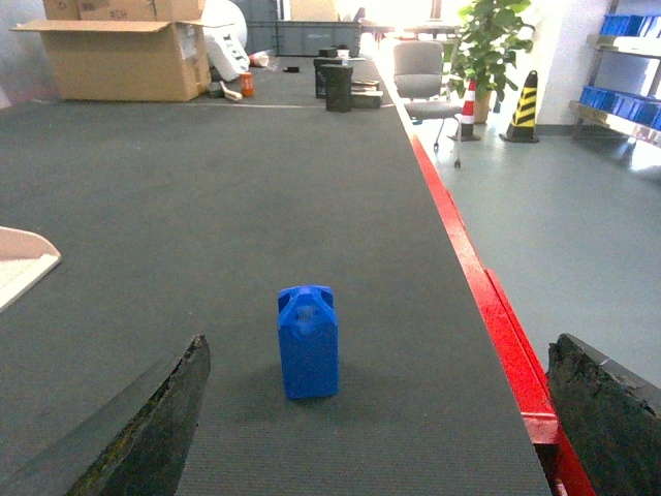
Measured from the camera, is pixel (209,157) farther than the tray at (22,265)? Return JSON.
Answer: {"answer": true}
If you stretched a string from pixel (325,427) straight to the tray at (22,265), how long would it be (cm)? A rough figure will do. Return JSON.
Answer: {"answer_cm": 45}
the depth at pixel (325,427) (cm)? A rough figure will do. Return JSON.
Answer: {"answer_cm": 32}
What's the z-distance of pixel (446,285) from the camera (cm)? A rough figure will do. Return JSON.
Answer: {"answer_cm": 49}
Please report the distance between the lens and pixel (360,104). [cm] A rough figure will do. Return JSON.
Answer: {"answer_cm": 134}
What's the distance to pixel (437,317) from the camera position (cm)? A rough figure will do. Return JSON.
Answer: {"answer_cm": 44}
